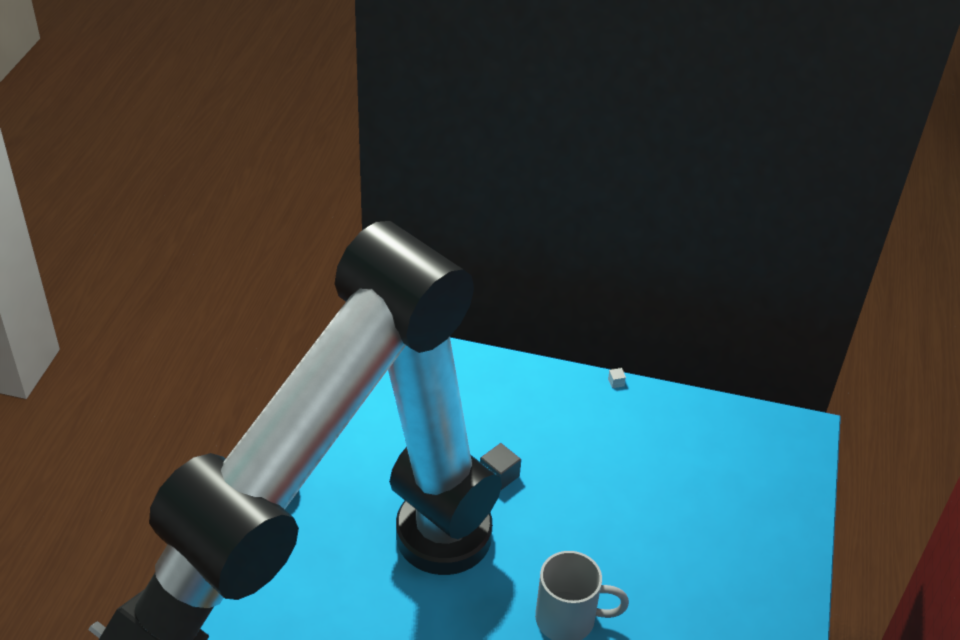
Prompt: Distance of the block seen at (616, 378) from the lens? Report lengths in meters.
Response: 1.87 meters.

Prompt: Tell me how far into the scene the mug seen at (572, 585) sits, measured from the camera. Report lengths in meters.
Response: 1.61 meters.

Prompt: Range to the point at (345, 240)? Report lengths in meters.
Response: 3.39 meters.

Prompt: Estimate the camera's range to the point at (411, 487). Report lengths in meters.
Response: 1.57 meters.

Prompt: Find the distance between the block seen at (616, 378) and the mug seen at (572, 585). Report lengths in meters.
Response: 0.37 meters.

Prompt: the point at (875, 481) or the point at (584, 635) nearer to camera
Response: The point at (584, 635).

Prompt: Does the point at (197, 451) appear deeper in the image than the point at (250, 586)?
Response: Yes.

